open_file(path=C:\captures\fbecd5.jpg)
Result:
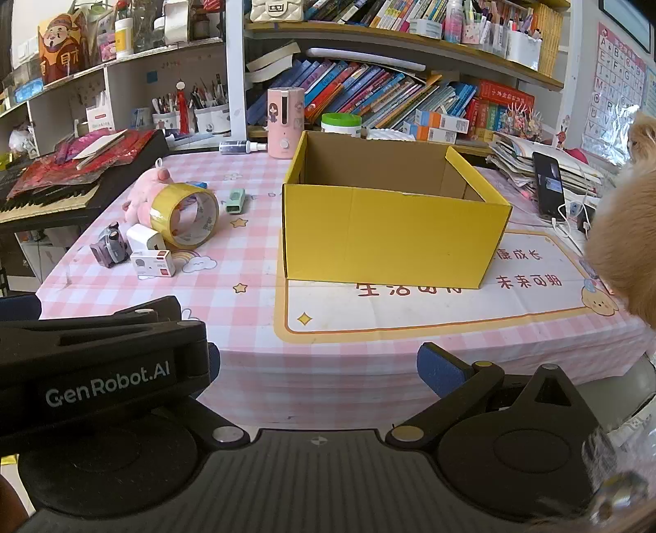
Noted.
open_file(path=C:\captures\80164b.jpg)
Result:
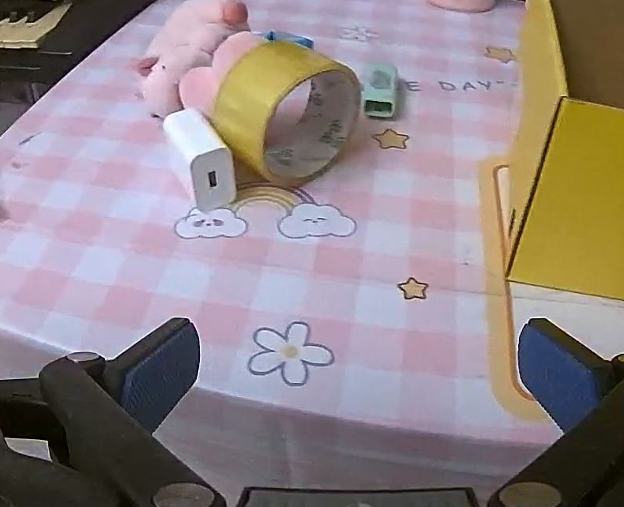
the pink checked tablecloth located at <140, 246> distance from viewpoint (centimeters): 33
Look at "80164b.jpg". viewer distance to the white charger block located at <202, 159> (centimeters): 33
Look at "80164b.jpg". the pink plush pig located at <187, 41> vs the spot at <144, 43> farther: spot at <144, 43>
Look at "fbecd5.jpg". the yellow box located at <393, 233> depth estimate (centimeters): 30
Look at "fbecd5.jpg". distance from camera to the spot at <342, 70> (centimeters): 67
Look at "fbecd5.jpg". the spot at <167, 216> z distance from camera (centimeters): 33
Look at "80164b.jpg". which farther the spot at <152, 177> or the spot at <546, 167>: spot at <152, 177>
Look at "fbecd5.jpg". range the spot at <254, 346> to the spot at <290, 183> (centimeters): 15
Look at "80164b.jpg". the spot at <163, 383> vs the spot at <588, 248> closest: spot at <163, 383>
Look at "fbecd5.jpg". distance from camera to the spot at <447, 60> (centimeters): 69
